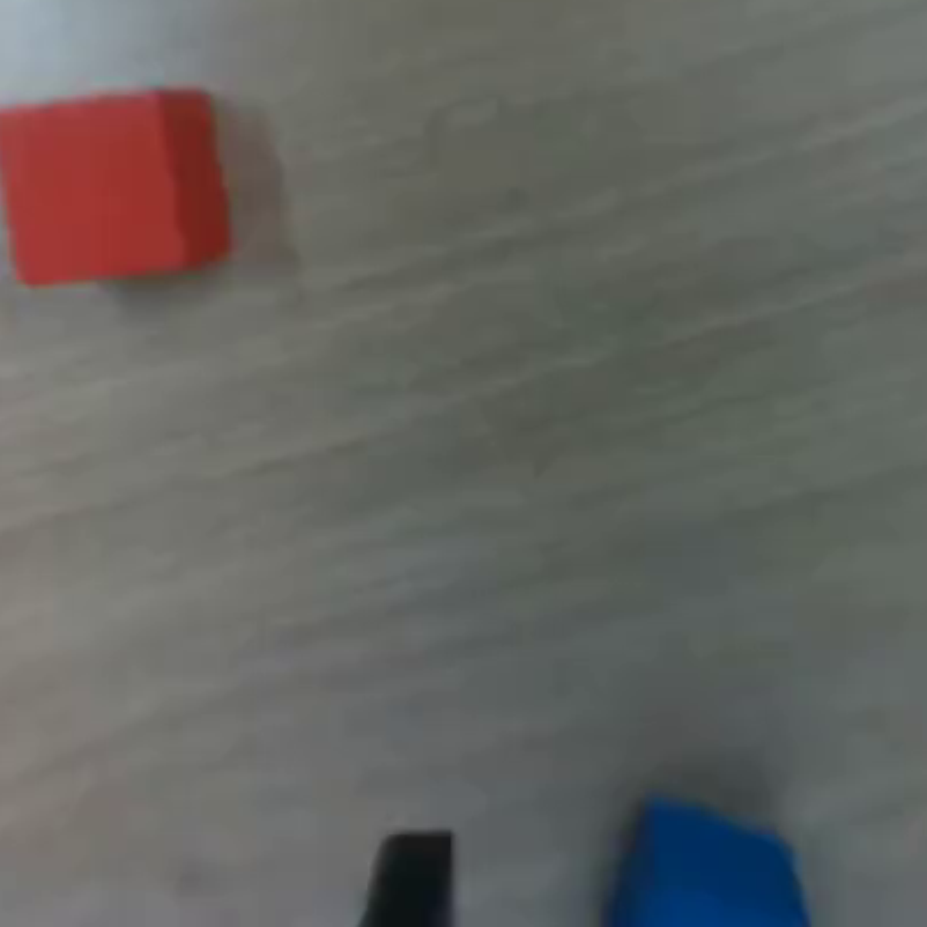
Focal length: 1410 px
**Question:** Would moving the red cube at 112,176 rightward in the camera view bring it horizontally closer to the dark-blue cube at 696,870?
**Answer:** Yes.

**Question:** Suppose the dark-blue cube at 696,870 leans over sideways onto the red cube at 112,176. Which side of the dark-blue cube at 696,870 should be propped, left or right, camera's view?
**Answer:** Left.

